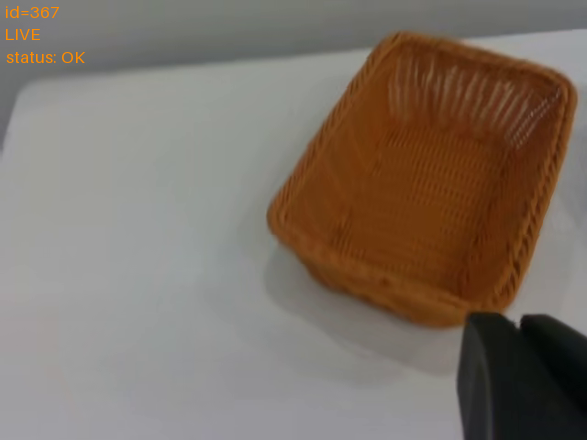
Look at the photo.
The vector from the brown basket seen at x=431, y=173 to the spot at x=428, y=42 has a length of 14 centimeters.
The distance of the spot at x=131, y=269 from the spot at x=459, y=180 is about 36 centimeters.
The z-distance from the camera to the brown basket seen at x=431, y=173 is 62 centimeters.
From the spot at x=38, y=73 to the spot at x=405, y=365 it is 66 centimeters.
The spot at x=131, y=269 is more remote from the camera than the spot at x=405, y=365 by 8 centimeters.
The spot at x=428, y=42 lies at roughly 61 centimeters from the camera.
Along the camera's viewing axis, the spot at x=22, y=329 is 57 centimeters out.
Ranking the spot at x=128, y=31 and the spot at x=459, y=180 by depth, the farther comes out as the spot at x=128, y=31.
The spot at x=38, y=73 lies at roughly 82 centimeters from the camera.
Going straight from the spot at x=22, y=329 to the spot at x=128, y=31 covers 43 centimeters.
